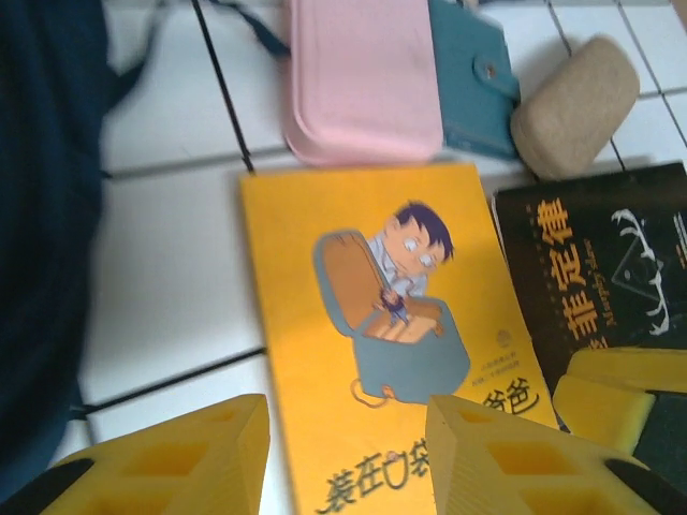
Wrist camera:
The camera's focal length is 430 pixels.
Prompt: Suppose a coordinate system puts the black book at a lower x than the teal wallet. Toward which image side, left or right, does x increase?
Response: Left

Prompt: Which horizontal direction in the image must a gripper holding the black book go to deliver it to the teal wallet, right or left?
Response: Left

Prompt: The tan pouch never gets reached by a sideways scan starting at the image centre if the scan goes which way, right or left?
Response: Left

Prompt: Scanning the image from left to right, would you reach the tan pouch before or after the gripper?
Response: After

